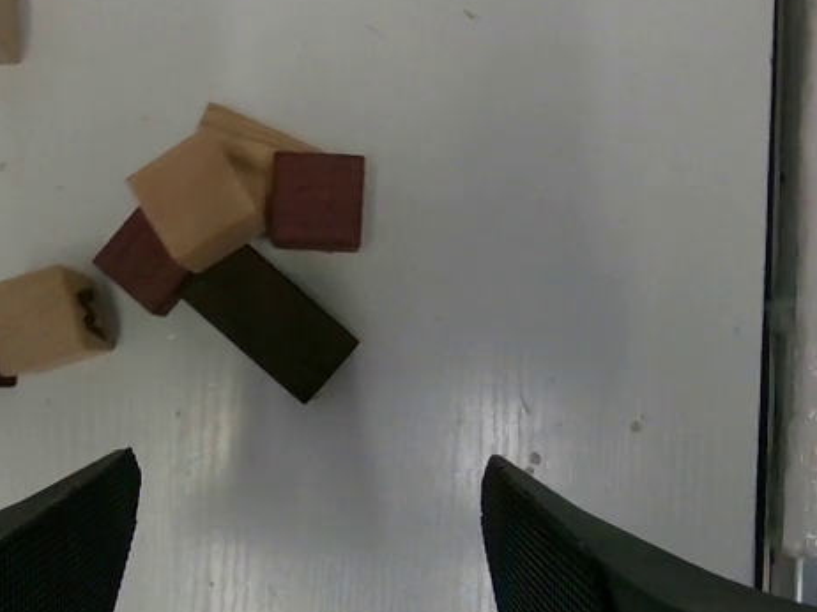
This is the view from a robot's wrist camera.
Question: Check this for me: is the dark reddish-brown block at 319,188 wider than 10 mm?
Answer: yes

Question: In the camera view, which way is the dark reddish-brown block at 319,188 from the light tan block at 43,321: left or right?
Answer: right

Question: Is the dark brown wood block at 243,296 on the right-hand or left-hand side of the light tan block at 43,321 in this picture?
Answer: right

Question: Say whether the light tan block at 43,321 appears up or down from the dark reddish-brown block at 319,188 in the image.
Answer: down

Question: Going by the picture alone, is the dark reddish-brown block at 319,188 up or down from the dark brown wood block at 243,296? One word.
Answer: up

